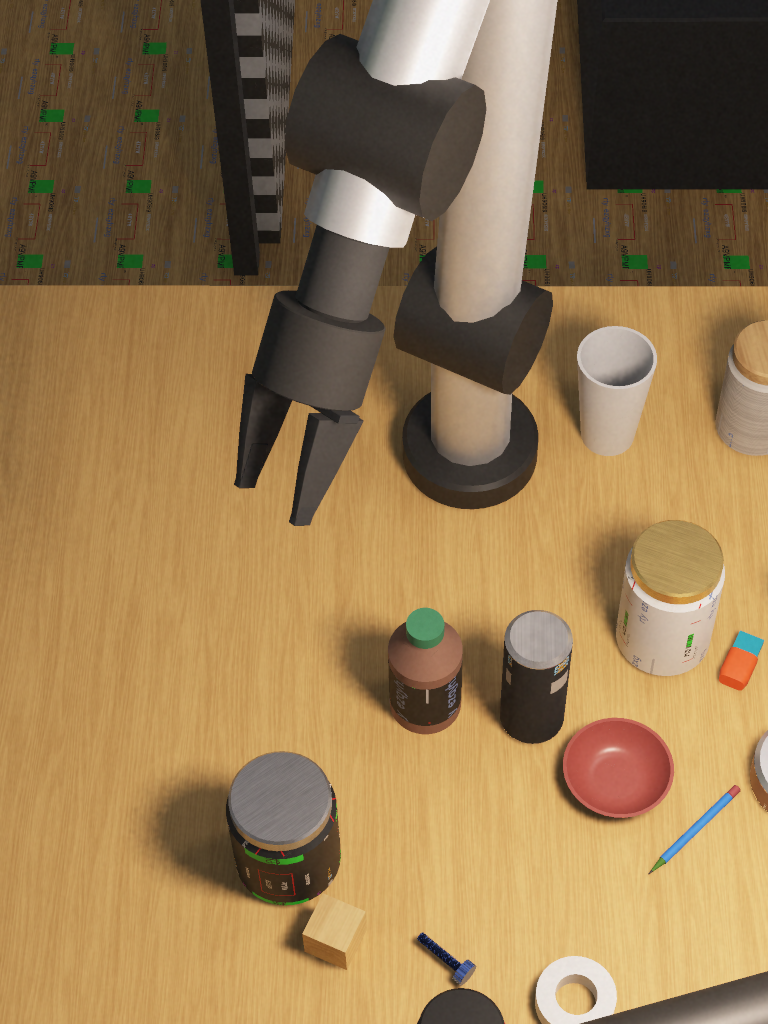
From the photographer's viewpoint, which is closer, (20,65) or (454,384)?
(454,384)

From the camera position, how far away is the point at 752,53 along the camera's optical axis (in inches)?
118.03

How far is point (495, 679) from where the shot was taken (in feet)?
5.577

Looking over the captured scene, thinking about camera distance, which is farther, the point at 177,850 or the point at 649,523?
the point at 649,523

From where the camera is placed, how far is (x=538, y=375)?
1.877 m

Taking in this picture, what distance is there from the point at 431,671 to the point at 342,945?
0.731 ft

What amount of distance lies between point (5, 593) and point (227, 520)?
0.667ft

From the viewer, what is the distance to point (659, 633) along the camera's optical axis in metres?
1.637

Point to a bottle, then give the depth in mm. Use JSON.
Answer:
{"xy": [425, 673], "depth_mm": 1595}

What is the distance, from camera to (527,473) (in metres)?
1.791

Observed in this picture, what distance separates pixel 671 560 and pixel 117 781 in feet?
1.587

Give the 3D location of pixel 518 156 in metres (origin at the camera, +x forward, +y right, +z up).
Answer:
(1.495, 0.099, 0.262)

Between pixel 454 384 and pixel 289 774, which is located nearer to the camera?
pixel 289 774

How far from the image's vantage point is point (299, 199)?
10.669 ft

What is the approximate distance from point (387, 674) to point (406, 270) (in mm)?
1549

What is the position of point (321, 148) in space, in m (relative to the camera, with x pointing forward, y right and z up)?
(1.303, -0.040, 0.234)

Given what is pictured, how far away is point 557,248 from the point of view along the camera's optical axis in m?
3.184

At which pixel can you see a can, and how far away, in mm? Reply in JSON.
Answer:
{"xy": [535, 676], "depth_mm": 1567}

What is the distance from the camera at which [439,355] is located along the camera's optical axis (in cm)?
164.6
